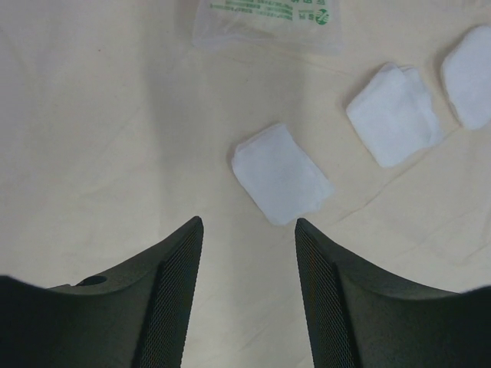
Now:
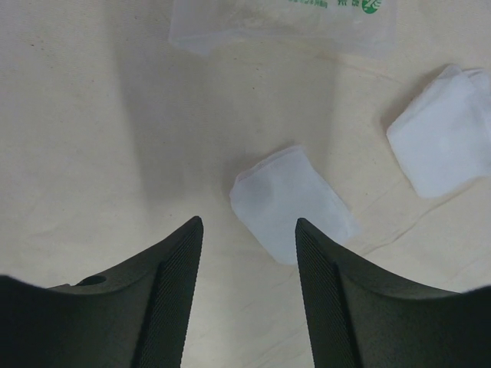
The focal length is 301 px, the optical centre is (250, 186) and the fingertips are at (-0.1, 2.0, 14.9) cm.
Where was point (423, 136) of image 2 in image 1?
[375, 115]
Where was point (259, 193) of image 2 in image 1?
[254, 161]
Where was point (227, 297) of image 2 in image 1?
[230, 257]
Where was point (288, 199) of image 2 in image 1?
[277, 166]
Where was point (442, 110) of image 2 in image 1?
[385, 94]
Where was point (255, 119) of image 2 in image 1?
[249, 103]
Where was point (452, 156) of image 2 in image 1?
[400, 131]
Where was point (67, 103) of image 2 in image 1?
[117, 91]
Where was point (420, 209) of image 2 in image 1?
[384, 178]
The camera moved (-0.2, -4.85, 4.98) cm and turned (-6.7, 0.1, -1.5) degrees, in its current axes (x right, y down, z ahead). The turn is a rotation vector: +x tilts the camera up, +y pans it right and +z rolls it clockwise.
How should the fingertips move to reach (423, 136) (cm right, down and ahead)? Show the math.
Match in image 1: (375, 115)
Lens distortion: small
With the camera's turn undone = (375, 115) rotated by (6.7, -0.1, 1.5) degrees = (381, 80)
Shift in y = 80 - 136 = -56 px
Pixels from centre = 80 - 186 = -106 px
Depth = (focal length * move down - pixels from centre * move ahead) / shift = (301 * (-4.85) - (-106) * 4.98) / (-56) = (-1459.85 - (-527.88)) / (-56) = -931.97 / (-56) = 16.6 cm
Right of the camera ≈ 9.7 cm
Down from the camera ≈ -2.8 cm
Offset = (right, down, depth) - fingertips = (9.7, -2.8, 16.6) - (-0.1, 2.0, 14.9) = (9.8, -4.8, 1.7) cm
Between the fingers? no
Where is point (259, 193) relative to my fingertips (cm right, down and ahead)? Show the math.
Match in image 1: (254, 161)
Lens distortion: small
With the camera's turn undone = (254, 161) rotated by (6.7, -0.1, 1.5) degrees = (255, 125)
Shift in y = 125 - 193 = -68 px
Pixels from centre = 125 - 186 = -61 px
Depth = (focal length * move down - pixels from centre * move ahead) / shift = (301 * (-4.85) - (-61) * 4.98) / (-68) = (-1459.85 - (-303.78)) / (-68) = -1156.07 / (-68) = 17.0 cm
Right of the camera = (x - centre x) * depth / focal length = (259 - 250) * 17.0 / 301 = 0.5 cm
Down from the camera = (y - centre y) * depth / focal length = (193 - 186) * 17.0 / 301 = 0.4 cm
Offset = (right, down, depth) - fingertips = (0.5, 0.4, 17.0) - (-0.1, 2.0, 14.9) = (0.6, -1.6, 2.1) cm
Between the fingers? no
